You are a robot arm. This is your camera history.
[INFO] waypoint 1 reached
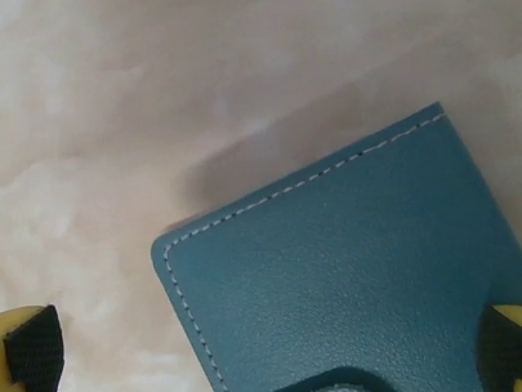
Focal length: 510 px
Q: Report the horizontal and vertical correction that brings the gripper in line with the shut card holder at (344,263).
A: The offset is 1.5 cm right and 0.5 cm up.
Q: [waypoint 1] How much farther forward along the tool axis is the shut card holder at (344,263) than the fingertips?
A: About 1.3 cm, forward only.
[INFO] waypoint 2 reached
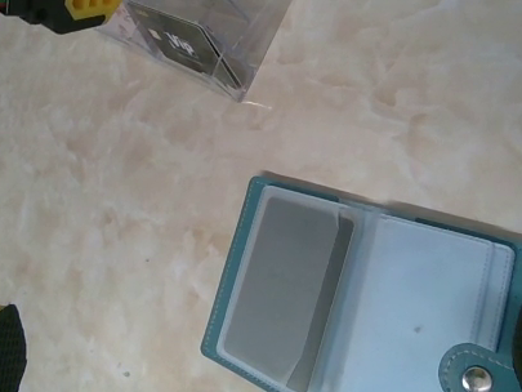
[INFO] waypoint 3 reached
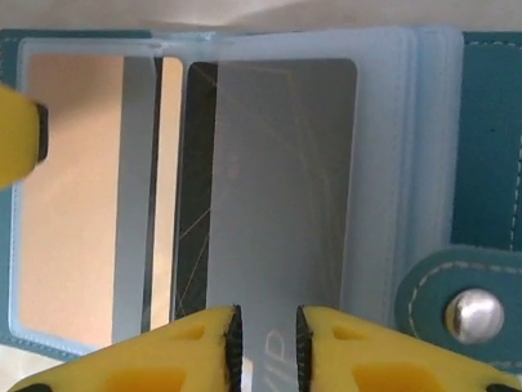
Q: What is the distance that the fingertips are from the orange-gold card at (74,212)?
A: 8.3 cm away.
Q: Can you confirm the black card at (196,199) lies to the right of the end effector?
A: No.
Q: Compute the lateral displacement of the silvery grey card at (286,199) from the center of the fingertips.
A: About 0.4 cm right, I think.
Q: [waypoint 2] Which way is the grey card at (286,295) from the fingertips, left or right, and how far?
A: Estimate: 1.0 cm right.
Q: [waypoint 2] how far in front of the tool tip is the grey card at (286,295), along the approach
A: Approximately 12.9 cm.
